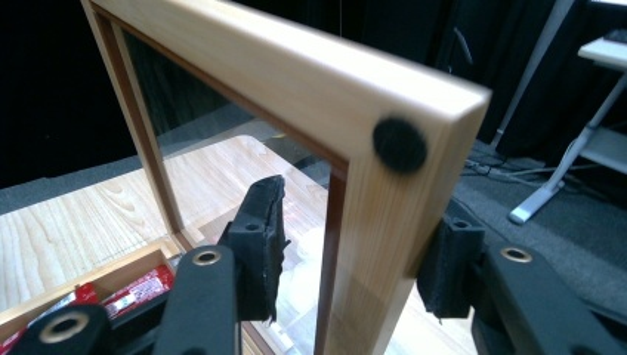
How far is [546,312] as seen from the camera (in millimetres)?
52

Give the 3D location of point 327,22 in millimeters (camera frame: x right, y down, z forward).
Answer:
(60, -635, 1318)

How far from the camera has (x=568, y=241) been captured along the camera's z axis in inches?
54.15

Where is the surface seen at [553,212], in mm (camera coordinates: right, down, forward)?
(1149, 167, 1522)

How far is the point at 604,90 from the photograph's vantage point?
1.45 meters

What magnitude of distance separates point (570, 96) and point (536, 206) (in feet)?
1.87

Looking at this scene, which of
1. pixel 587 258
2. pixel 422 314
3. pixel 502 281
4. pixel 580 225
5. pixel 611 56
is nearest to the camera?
pixel 502 281

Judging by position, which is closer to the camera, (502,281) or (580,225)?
(502,281)

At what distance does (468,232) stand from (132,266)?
304mm

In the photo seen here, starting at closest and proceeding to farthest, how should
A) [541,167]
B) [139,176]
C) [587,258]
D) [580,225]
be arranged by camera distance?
[139,176], [587,258], [580,225], [541,167]

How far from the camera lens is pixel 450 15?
1.25 m

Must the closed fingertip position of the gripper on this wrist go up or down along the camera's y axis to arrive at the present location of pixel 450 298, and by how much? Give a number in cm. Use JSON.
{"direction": "down", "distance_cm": 2.2}

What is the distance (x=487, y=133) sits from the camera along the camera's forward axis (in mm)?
1960

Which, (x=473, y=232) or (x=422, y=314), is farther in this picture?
(x=422, y=314)

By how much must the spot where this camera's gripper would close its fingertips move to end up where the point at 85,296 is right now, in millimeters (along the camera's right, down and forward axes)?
(-192, 89, 143)

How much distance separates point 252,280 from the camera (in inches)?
2.89

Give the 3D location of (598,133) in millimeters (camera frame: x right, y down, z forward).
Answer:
(1252, -191, 1401)

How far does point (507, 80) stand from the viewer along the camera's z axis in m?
1.74

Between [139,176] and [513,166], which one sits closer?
[139,176]

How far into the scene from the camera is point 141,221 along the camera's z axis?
0.42m

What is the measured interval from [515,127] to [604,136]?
41.0 centimetres

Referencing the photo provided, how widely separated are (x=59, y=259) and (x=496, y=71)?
2019 mm

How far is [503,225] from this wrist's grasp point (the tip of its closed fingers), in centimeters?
156.8

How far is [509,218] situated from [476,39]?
0.91 metres

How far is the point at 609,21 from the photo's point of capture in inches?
52.67

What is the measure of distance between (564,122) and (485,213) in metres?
0.69

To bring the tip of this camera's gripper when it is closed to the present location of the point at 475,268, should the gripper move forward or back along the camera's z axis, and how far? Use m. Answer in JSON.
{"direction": "back", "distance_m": 0.042}
